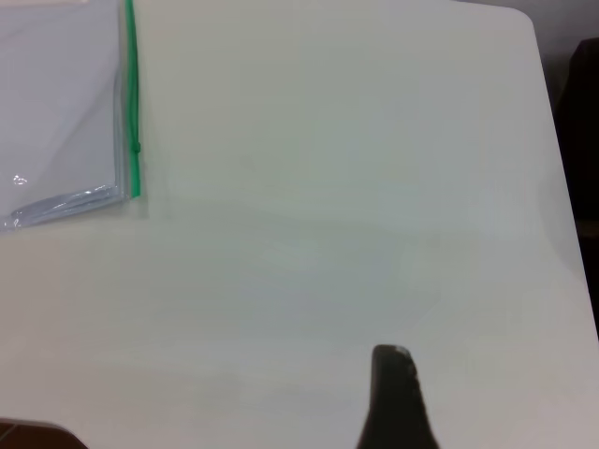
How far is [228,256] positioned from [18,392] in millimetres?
198

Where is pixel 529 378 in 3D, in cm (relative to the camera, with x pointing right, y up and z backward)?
(19.3, -12.3, -47.2)

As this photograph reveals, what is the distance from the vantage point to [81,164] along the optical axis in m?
0.559

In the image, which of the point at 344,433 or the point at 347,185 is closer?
the point at 344,433

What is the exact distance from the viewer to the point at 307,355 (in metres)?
0.472

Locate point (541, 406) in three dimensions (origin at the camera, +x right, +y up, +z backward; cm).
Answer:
(19.8, -14.2, -46.1)

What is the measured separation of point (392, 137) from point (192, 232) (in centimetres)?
23.0

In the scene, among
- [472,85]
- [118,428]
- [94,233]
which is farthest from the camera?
[472,85]

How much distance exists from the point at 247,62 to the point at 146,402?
1.256 feet

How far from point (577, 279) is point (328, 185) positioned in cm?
24.3

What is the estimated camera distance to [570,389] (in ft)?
1.540

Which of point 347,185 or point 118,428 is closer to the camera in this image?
point 118,428

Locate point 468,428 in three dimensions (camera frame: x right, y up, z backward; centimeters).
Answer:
(13.6, -15.6, -44.9)

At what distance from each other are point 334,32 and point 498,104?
0.205 metres

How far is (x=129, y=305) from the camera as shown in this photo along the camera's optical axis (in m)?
0.487

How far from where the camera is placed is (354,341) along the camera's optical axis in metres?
0.480

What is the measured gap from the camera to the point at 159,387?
17.85 inches

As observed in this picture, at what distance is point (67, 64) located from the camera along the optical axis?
24.69 inches

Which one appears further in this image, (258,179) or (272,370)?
(258,179)

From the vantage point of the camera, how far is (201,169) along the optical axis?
562 millimetres

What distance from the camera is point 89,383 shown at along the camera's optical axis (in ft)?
1.485

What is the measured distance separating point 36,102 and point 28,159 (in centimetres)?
7.5

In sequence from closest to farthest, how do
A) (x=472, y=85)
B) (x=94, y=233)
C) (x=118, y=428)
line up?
(x=118, y=428) → (x=94, y=233) → (x=472, y=85)
